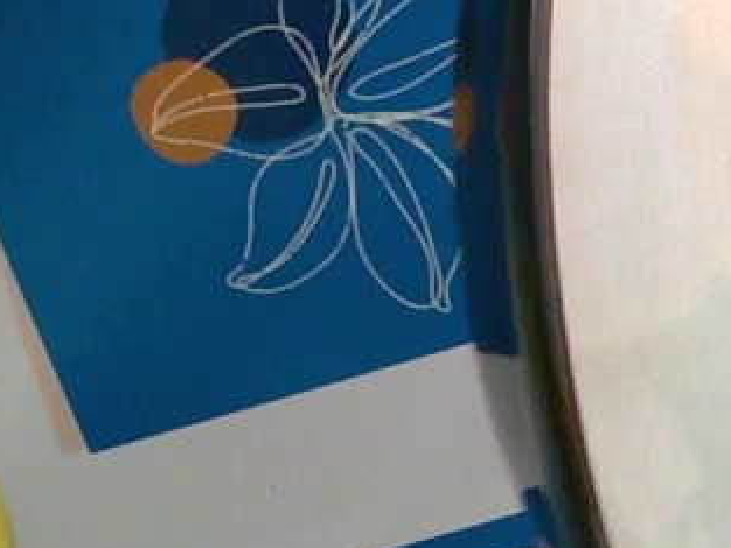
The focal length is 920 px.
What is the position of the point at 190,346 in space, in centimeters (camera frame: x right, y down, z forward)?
(-10.7, 4.3, 57.9)

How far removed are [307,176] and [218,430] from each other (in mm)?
175

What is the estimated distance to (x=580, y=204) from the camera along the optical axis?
122mm

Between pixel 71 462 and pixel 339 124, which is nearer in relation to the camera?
pixel 339 124

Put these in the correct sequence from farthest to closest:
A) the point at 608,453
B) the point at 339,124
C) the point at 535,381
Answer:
the point at 339,124, the point at 608,453, the point at 535,381

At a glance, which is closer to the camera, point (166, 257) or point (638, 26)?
point (638, 26)

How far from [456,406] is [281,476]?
12.1 cm

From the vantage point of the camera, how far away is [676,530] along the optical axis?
0.139 metres

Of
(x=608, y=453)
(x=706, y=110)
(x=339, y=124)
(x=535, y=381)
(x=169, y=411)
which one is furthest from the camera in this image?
(x=169, y=411)

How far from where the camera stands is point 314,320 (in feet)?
1.877

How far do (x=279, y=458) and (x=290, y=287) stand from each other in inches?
4.54

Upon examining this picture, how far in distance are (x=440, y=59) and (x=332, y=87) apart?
0.210 feet

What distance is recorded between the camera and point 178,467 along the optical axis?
608 millimetres

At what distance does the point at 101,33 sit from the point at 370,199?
181 millimetres

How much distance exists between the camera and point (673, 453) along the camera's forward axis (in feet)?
0.459

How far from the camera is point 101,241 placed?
0.557 metres

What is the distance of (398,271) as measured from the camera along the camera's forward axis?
1.839 ft

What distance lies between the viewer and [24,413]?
59.6cm

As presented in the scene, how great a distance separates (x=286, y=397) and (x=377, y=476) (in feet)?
0.261

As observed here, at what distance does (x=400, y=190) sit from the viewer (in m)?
0.544

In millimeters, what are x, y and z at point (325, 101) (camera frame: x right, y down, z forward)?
(-23, -100, 527)

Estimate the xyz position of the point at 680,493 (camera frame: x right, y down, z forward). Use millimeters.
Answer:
(48, 33, 141)

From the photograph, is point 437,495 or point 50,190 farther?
point 437,495
